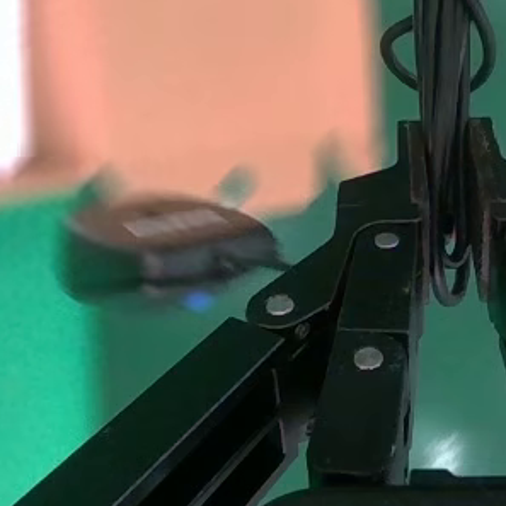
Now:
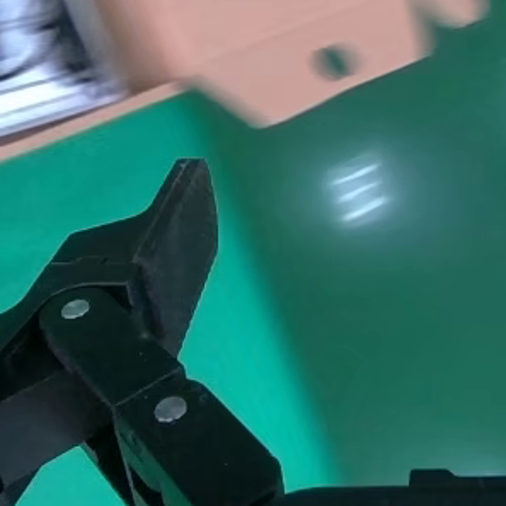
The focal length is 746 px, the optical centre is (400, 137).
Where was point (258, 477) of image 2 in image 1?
on the gripper
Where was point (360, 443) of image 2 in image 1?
out of view
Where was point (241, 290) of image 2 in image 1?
[78, 367]
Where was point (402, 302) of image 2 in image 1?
hidden
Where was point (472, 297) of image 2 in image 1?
hidden
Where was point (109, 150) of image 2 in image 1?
out of view
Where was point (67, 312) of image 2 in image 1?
on the gripper
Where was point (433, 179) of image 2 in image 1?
hidden
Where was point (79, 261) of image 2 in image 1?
on the gripper
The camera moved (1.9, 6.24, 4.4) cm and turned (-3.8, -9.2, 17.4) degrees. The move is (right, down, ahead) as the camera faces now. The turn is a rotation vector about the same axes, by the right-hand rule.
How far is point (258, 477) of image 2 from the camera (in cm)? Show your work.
Same point in image 1: it moves with the camera, so can't triangulate
Depth by eye: about 7.3 cm
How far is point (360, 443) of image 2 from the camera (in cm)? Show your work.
Same point in image 1: out of view, so can't triangulate
Depth by eye: about 49.9 cm
